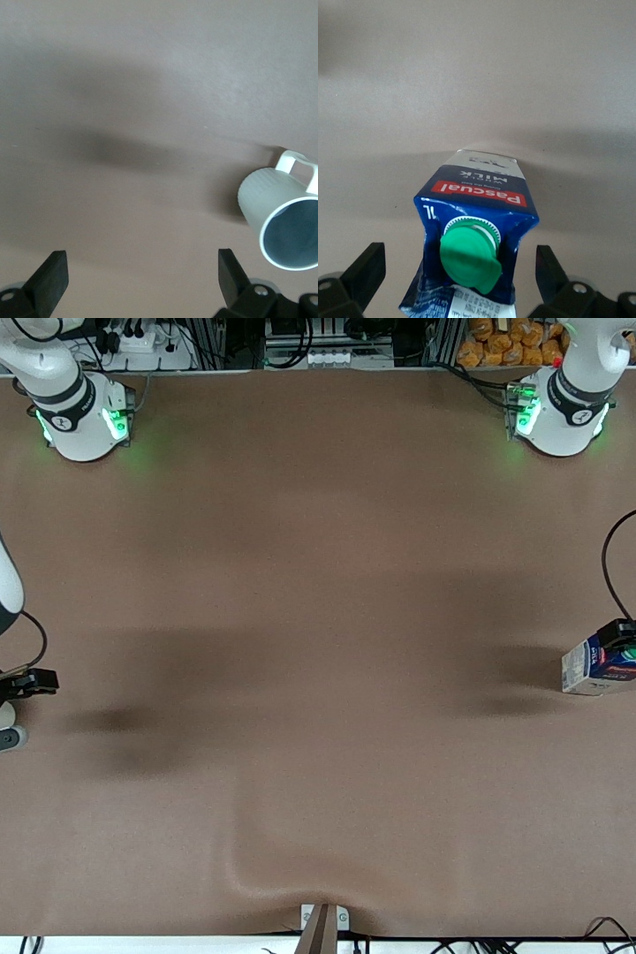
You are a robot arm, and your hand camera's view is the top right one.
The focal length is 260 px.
For a student exercise: find the displacement, in the gripper frame, from the fingertips to the milk near [473, 248].
A. right: 1 cm, up: 2 cm and back: 3 cm
B. right: 1 cm, down: 2 cm and back: 3 cm
-> A
